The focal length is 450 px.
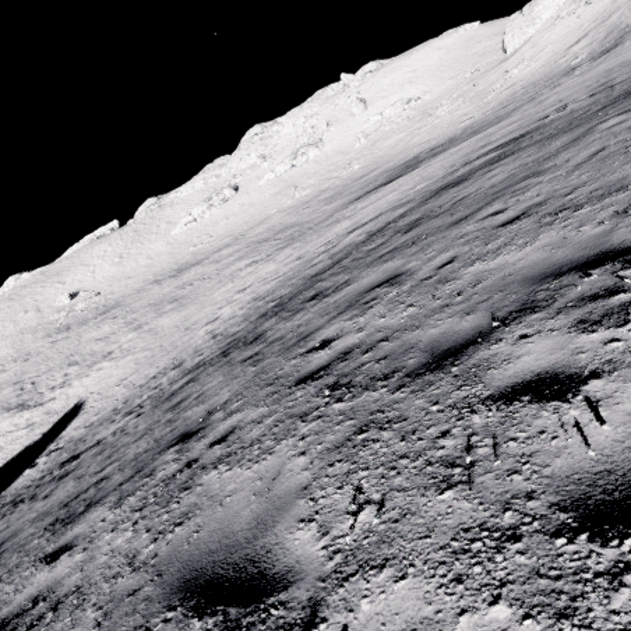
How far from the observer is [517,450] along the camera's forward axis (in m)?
2.67

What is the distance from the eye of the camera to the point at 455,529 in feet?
7.88

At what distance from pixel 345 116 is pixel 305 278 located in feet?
205

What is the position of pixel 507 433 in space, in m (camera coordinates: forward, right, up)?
(2.83, 1.20, -0.72)

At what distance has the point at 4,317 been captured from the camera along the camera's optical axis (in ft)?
215

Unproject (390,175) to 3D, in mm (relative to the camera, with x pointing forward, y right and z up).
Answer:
(37120, 6412, 12110)

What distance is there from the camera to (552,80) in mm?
35526

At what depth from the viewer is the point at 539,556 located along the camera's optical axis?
2051 millimetres

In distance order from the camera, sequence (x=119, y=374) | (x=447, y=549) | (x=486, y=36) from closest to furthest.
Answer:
(x=447, y=549) < (x=119, y=374) < (x=486, y=36)

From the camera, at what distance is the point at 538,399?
2.94 metres

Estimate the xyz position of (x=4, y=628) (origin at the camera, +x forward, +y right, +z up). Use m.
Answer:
(4.73, -3.01, -3.01)

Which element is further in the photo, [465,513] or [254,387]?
[254,387]

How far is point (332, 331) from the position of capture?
7.19m

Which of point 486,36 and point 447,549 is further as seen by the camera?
point 486,36

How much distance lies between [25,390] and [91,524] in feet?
132

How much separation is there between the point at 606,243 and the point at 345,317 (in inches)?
157

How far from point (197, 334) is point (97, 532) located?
21.3m

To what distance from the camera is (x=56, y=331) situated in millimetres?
56441

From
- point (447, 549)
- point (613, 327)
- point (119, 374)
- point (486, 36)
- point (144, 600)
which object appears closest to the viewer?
point (447, 549)

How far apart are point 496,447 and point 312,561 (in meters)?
1.29

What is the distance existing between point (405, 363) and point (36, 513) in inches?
399

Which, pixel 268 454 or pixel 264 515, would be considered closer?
pixel 264 515

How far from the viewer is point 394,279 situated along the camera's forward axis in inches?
305
